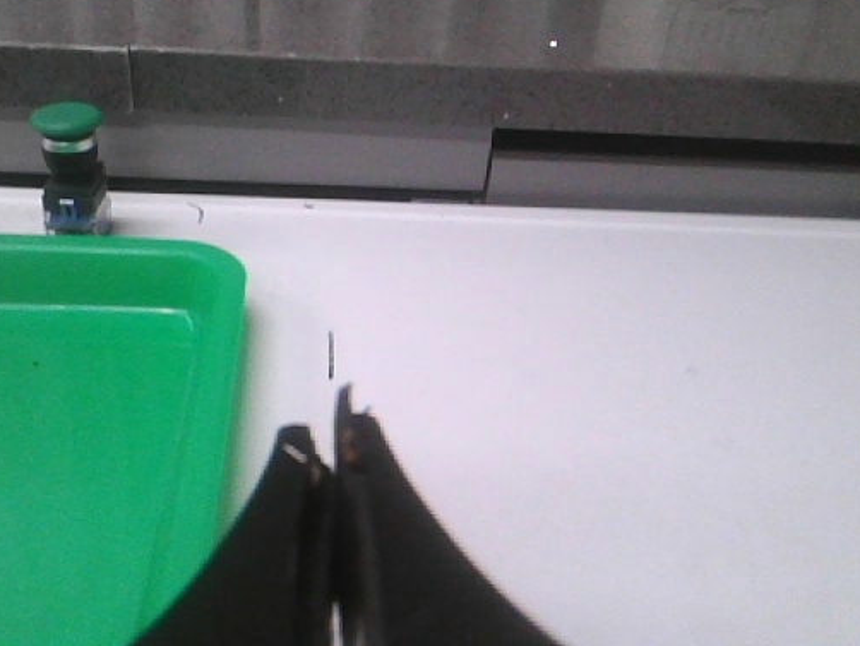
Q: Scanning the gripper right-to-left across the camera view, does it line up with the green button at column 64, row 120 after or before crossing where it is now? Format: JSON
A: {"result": "after"}
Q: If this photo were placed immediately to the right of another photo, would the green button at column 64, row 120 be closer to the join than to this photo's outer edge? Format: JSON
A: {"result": "yes"}
